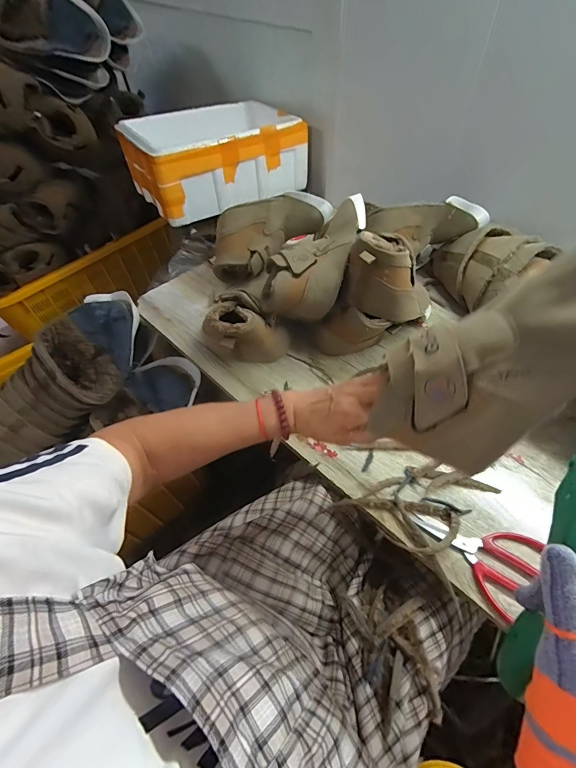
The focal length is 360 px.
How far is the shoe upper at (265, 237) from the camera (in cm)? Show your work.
Endpoints: (217, 276), (323, 199)
Real size ≈ 27.1 cm
Size in the image = √((323 - 217)² + (276 - 199)²) = 131 px
Distance from the camera = focal length × real size / size in the image = 360 × 27.1 / 131 = 74.5 cm
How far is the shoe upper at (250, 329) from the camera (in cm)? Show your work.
Endpoints: (217, 297), (283, 357)
Real size ≈ 15.5 cm
Size in the image = √((283 - 217)² + (357 - 297)²) = 89 px
Distance from the camera = focal length × real size / size in the image = 360 × 15.5 / 89 = 62.7 cm
